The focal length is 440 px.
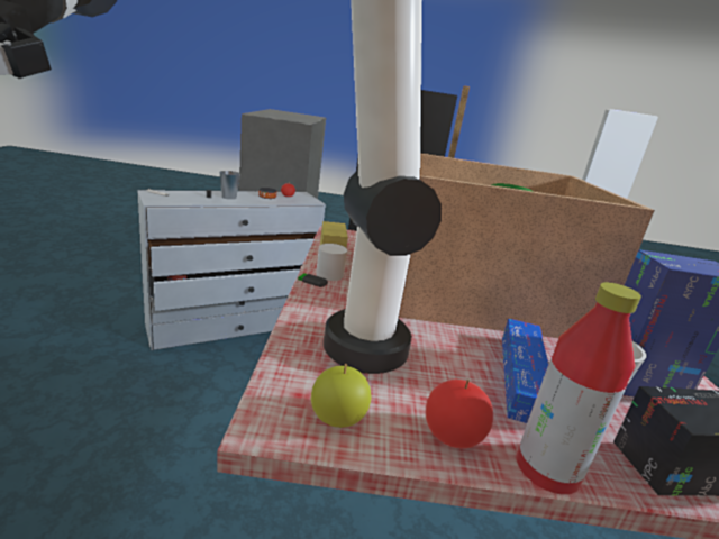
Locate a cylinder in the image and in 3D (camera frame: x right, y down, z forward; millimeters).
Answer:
(331, 262), at (-48, -13, 758)

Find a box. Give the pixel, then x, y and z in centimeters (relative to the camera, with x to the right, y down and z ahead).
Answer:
[673, 319], at (37.7, 6.0, 52.4)

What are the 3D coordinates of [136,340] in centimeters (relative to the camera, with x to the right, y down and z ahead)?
(-101.5, 32.5, 198.7)

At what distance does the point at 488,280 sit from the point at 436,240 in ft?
0.335

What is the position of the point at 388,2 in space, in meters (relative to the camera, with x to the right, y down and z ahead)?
(0.026, -0.240, 0.392)

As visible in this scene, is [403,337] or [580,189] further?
[580,189]

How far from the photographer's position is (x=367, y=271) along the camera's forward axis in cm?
50.9

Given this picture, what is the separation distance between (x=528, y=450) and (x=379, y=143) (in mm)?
335

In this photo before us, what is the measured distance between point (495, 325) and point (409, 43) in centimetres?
43.8

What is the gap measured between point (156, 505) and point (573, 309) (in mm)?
1263

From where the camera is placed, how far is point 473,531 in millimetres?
1336

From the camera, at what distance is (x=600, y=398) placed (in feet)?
1.189

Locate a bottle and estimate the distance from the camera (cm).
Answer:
[580, 393], 36.7 cm

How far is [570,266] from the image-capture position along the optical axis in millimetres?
644

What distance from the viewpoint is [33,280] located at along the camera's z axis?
2356mm

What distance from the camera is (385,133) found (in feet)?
1.449

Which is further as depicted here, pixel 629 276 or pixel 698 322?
pixel 629 276

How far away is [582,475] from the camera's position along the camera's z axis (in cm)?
40.1

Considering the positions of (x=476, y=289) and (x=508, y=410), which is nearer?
(x=508, y=410)

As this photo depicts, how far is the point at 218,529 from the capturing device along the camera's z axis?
4.038ft
